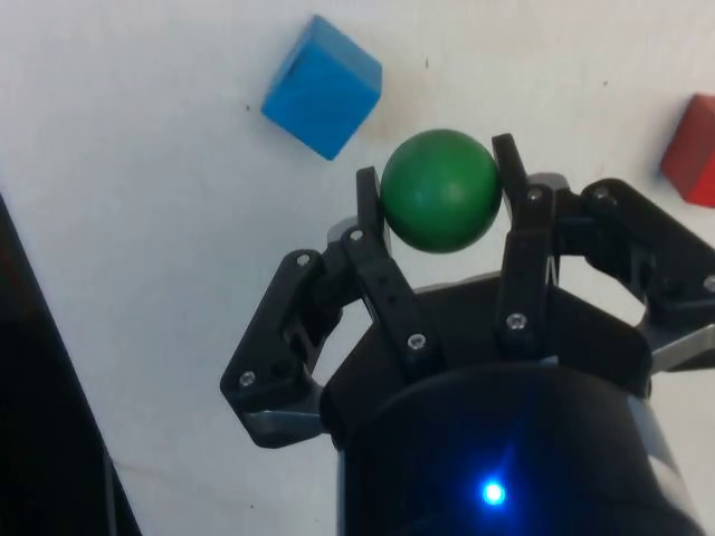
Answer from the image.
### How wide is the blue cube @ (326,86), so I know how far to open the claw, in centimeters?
5.3 centimeters

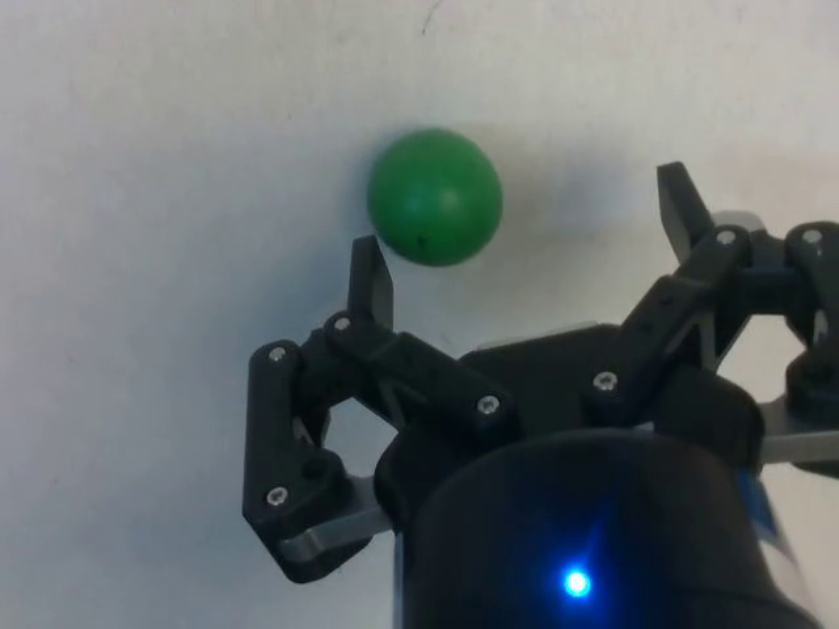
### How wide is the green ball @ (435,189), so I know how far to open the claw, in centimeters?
4.3 centimeters

